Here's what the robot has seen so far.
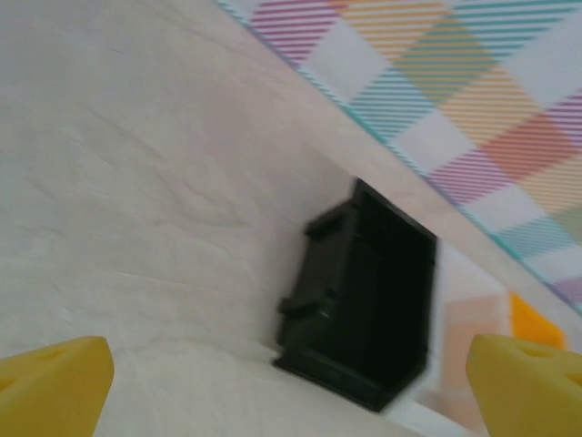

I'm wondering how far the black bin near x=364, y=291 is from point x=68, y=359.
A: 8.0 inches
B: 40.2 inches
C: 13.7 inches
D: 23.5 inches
C
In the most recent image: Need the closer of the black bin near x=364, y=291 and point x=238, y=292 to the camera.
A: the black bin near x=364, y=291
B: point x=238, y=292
B
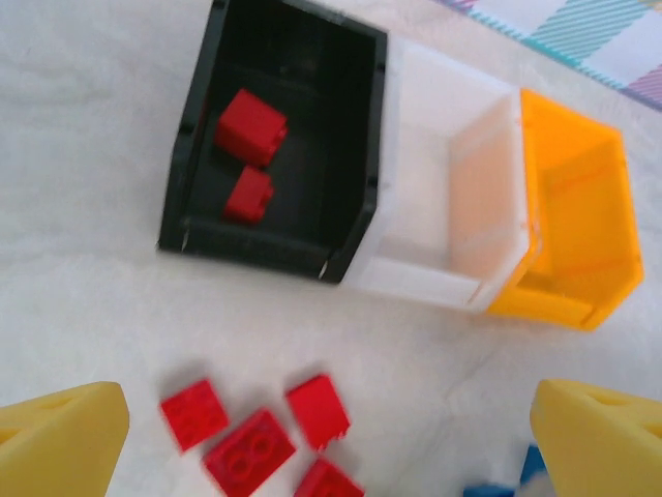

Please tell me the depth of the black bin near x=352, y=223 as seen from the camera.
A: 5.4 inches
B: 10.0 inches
B
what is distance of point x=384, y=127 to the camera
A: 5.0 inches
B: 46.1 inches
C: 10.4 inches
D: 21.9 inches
C
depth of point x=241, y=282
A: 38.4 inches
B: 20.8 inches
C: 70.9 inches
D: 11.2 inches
D
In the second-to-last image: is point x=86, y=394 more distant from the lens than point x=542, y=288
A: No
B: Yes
A
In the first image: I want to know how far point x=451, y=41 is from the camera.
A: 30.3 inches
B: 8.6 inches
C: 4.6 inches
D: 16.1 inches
D
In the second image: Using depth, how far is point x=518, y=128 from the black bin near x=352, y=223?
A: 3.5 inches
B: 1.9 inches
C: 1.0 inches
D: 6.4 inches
D
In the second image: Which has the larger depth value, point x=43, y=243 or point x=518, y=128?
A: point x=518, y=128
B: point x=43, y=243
A
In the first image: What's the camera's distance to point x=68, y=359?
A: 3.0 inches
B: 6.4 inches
A
